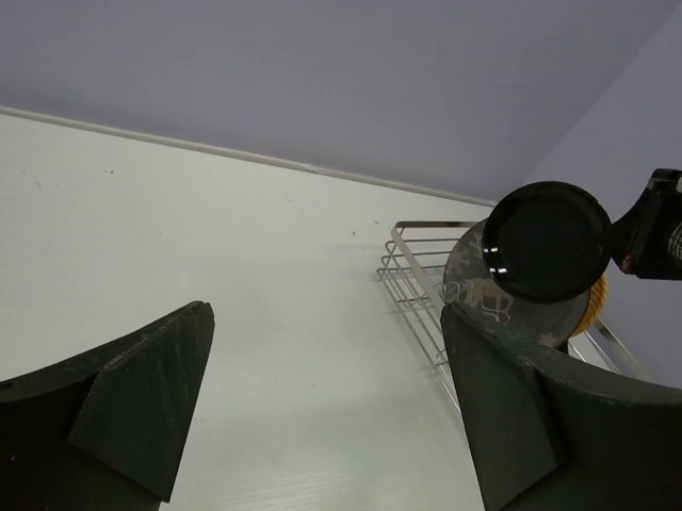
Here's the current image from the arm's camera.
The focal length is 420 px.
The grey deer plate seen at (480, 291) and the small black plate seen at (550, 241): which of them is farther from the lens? That would be the grey deer plate.
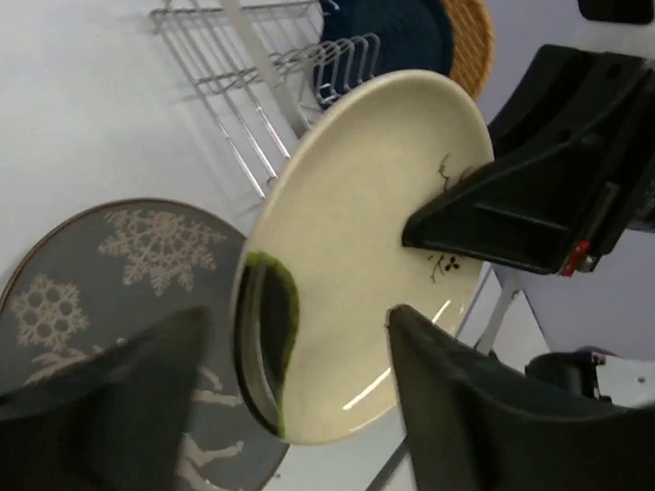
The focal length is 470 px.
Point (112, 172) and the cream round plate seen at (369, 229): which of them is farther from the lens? That would be point (112, 172).
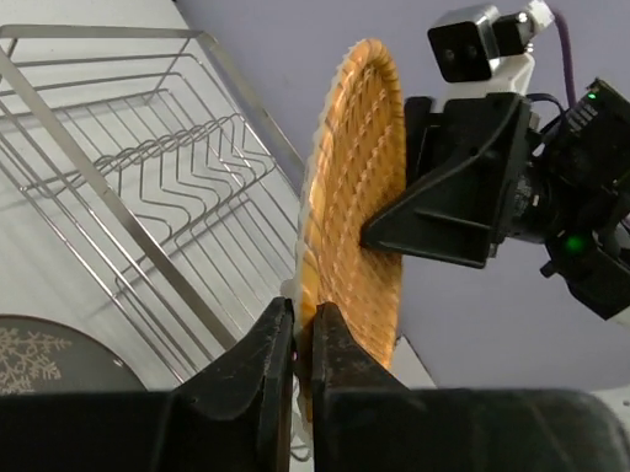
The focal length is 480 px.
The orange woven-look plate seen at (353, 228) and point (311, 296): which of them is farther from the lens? That would be the orange woven-look plate seen at (353, 228).
